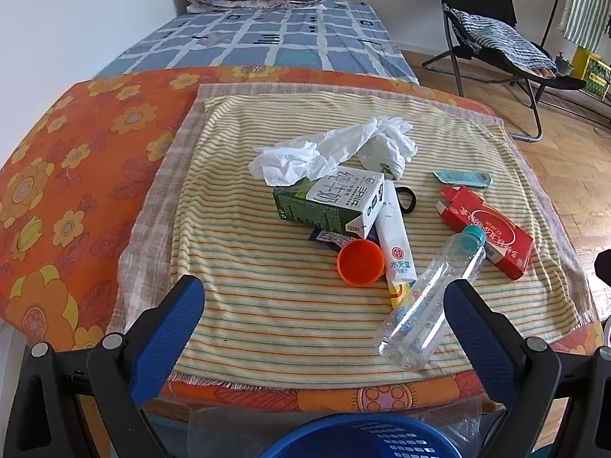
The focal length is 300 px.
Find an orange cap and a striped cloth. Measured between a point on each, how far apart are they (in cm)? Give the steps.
Orange cap: pixel (361, 258), depth ~ 28.5 cm
Striped cloth: pixel (281, 321), depth ~ 26.1 cm
Offset in the image plane ~ 9.6 cm
Depth offset = 28.5 - 26.1 = 2.4 cm
Distance = sqrt(offset in the image plane**2 + depth offset**2) = sqrt(9.6**2 + 2.4**2) = 9.9 cm
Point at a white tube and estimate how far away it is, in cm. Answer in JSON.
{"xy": [390, 228], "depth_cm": 32.0}
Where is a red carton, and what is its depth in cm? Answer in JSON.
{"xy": [508, 245], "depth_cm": 31.8}
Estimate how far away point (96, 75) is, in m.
0.68
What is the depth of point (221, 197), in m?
0.35
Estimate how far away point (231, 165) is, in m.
0.39
